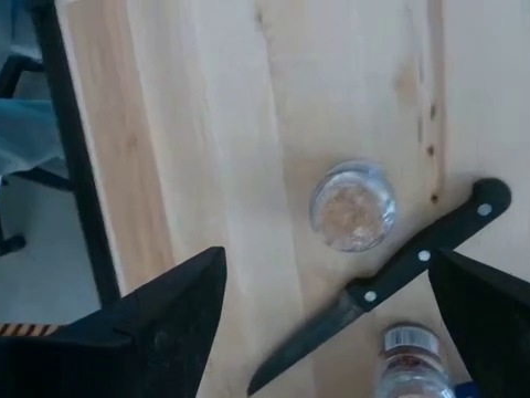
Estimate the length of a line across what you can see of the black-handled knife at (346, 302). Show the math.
True span ≈ 19.7 cm
Edges: (257, 369), (505, 185)
Apparent span = √((505 - 257)² + (369 - 185)²) = 309 px
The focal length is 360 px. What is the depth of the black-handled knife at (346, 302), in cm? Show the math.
Depth = focal length × true span / apparent span = 360 × 19.7 / 309 = 23.0 cm
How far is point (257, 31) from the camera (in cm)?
20.8
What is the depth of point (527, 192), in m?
0.191
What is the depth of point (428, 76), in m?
0.192
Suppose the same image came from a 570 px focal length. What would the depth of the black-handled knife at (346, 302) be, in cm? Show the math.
Depth = focal length × true span / apparent span = 570 × 19.7 / 309 = 36.3 cm
